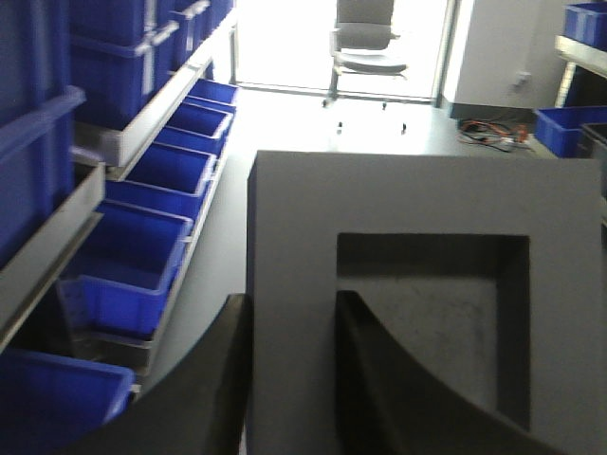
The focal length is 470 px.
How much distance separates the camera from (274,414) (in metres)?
0.108

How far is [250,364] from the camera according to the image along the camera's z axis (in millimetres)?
111

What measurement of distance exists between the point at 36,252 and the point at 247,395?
1.944 feet

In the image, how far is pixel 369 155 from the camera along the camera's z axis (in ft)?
0.394

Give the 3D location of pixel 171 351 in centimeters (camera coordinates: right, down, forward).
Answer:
(-36.9, 44.0, 142.9)

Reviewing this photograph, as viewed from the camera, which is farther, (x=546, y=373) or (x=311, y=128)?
(x=311, y=128)

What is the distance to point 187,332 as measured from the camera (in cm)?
149.8

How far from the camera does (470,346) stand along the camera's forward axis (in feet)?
0.434

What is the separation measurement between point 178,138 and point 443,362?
188.4cm

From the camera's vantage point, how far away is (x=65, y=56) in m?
0.608

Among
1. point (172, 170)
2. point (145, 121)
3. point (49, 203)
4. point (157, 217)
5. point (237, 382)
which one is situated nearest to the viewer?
point (237, 382)

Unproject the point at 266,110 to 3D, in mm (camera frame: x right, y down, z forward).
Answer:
(-190, -710, 3443)

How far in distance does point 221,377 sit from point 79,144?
36.08 inches

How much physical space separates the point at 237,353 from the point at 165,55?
1154 mm

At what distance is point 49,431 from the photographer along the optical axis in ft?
3.000

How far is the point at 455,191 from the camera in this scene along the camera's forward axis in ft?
0.399

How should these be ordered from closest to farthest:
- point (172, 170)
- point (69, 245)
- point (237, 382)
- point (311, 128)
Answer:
point (237, 382), point (69, 245), point (172, 170), point (311, 128)

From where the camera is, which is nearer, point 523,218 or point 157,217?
point 523,218

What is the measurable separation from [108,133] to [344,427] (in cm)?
87.6

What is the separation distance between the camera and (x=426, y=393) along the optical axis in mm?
75

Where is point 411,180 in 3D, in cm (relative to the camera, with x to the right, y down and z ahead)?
(3.1, -0.7, 12.1)

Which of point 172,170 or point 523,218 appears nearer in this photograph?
point 523,218
